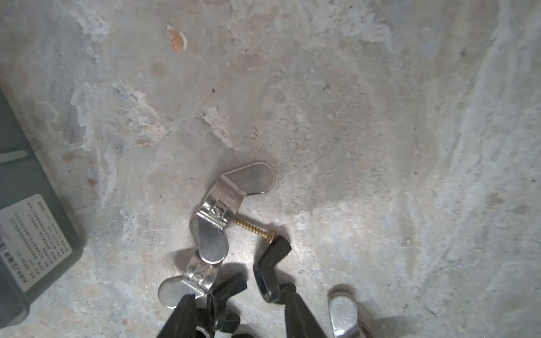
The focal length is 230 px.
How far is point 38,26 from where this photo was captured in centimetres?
10.2

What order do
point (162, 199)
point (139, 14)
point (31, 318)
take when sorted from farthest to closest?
point (31, 318) > point (162, 199) > point (139, 14)

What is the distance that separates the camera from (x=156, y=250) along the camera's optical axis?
133mm

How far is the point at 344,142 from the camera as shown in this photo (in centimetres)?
11.9

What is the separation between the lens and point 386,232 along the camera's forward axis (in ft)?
0.431

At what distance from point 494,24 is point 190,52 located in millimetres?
127

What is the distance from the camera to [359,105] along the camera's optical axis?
0.115m

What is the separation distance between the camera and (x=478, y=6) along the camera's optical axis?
0.350ft

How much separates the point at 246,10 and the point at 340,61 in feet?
0.152

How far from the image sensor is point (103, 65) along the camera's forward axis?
0.107 meters

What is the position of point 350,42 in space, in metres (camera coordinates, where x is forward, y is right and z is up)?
(0.108, 0.034, 0.051)

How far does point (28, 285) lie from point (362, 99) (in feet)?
0.561

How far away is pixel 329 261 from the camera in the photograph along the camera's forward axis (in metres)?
0.135

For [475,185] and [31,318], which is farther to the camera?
[31,318]

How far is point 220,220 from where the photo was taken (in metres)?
0.113

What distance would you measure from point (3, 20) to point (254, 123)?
132 mm

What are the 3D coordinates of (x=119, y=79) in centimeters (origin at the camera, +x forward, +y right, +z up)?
(10.9, -7.6, 4.2)

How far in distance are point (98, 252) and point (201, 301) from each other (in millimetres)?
71

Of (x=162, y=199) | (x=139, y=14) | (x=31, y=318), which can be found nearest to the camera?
(x=139, y=14)

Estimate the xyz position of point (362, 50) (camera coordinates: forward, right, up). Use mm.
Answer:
(109, 39, 48)

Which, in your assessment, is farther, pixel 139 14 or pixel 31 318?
pixel 31 318

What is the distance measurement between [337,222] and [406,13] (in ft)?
0.302

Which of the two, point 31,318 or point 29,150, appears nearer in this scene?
point 29,150
